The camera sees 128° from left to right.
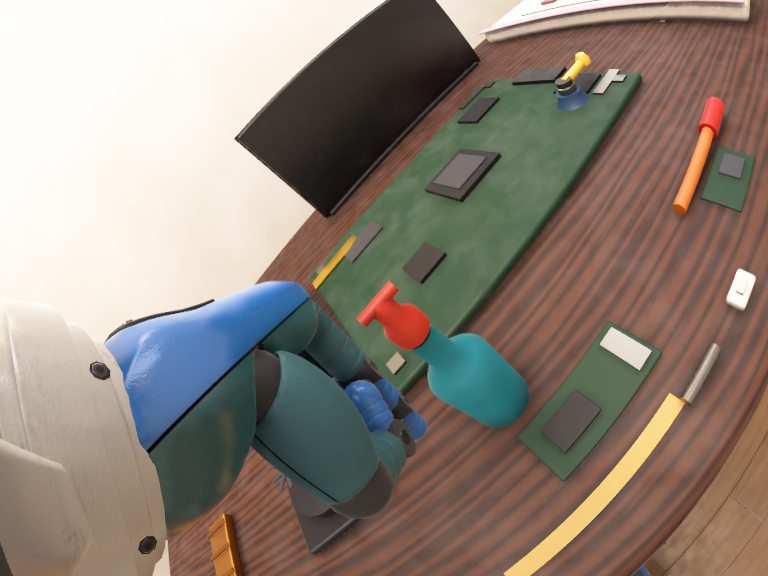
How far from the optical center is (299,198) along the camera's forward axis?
1215 millimetres

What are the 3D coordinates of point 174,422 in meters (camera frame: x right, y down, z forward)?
(-0.037, 0.024, 0.050)

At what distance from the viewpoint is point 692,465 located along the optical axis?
0.490ft

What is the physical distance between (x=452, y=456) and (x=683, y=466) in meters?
0.205

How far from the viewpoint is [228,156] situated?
3.430 feet

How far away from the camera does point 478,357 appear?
23.0 centimetres

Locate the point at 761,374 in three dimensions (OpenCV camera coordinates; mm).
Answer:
(282, 65, 138)

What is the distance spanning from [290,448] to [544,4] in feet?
3.669

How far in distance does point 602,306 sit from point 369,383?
24.8cm

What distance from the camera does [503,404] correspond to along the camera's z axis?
249mm

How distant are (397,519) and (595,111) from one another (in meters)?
0.568

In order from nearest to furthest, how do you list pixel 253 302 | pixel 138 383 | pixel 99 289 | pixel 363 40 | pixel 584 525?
pixel 138 383 → pixel 253 302 → pixel 584 525 → pixel 363 40 → pixel 99 289

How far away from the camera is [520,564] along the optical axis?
19.0 cm

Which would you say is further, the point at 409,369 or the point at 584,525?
the point at 409,369

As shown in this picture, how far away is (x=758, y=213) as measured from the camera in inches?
7.06

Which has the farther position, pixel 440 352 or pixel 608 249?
pixel 608 249

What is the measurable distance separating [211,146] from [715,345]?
4.251 ft

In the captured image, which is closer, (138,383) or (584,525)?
(138,383)

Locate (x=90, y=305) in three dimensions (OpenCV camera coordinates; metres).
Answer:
(-1.129, 0.067, 0.984)

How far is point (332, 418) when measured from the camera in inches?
3.26

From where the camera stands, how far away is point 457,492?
0.266 metres

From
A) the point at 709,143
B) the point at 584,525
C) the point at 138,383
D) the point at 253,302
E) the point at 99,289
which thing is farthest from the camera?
the point at 99,289

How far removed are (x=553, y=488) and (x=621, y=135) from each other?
42.4 centimetres
